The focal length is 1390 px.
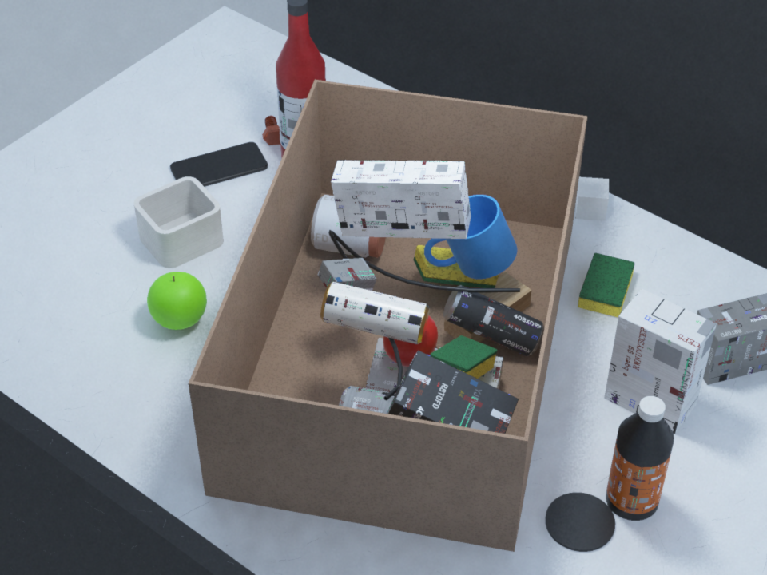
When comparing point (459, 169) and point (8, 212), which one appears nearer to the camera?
point (459, 169)

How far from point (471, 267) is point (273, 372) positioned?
31.1 centimetres

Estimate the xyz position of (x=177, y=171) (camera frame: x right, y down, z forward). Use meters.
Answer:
(-0.328, -0.185, 2.217)

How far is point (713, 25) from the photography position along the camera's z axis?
6.975 ft

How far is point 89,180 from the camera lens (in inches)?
87.11

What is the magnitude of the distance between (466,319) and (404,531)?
0.32 metres

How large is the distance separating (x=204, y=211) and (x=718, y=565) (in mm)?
920

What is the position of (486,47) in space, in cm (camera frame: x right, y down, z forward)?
(18.3, -42.6, 246.5)

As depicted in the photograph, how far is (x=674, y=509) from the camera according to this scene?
1768mm

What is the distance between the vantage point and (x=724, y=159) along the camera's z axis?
226.4cm

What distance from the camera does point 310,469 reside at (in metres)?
1.69

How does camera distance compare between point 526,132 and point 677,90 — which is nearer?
point 526,132

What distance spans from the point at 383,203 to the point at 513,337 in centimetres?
25.8

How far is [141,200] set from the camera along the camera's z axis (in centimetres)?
207.7

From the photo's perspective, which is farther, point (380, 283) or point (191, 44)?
point (191, 44)

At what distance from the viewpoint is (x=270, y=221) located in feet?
6.18

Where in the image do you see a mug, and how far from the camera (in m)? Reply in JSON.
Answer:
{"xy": [482, 247], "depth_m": 1.895}

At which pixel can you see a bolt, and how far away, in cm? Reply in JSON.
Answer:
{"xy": [272, 131], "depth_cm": 225.4}

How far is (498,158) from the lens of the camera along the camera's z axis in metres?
2.06
